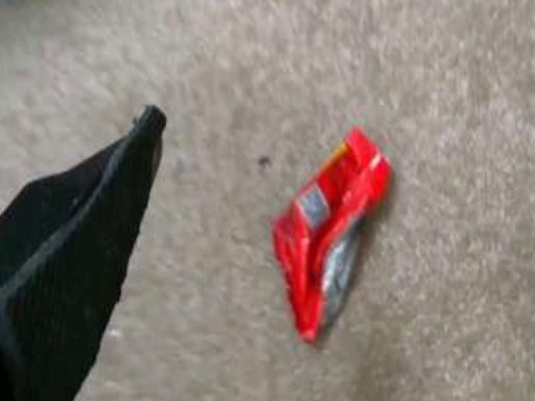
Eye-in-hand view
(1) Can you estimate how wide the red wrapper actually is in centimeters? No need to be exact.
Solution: 4
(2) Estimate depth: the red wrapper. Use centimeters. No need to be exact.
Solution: 23
